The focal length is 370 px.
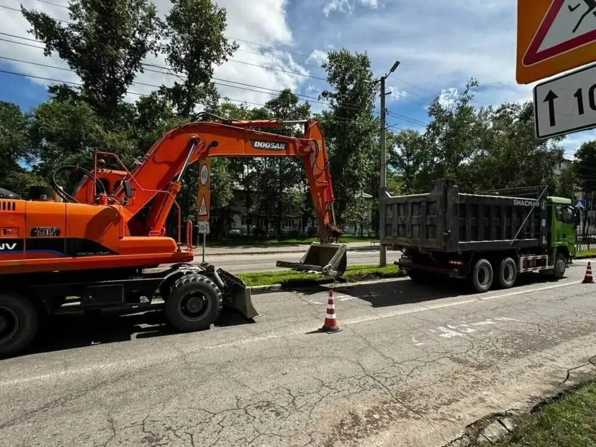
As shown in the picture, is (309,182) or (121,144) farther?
(121,144)

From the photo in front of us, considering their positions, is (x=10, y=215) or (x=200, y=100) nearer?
(x=10, y=215)

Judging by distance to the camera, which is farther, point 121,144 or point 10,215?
point 121,144

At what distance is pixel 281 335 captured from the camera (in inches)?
231

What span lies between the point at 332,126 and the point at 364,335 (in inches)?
1105

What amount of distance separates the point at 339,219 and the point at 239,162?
12.5 m

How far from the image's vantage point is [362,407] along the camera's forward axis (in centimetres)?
362

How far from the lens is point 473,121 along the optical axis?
118 ft

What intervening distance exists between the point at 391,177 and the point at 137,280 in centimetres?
5367

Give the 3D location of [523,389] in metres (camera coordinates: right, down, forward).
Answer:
(2.51, 1.84, 4.09)

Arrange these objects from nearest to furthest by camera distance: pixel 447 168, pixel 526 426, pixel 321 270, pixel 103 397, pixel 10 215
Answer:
pixel 526 426 → pixel 103 397 → pixel 10 215 → pixel 321 270 → pixel 447 168

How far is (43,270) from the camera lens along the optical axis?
209 inches

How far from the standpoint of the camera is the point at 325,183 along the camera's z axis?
9.96 meters

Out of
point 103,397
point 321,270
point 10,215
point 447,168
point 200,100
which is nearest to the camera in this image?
point 103,397

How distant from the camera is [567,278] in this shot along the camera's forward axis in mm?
12803

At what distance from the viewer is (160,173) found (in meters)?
6.89

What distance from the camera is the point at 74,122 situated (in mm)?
21226

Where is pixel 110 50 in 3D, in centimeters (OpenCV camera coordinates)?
(-1230, -1135, 2410)

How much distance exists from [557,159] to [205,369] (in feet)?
124

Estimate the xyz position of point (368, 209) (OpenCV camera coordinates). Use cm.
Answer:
(756, -150, 3941)

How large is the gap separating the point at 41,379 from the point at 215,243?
28.1 m

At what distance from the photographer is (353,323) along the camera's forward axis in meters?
6.66

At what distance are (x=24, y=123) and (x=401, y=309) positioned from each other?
36.2 metres
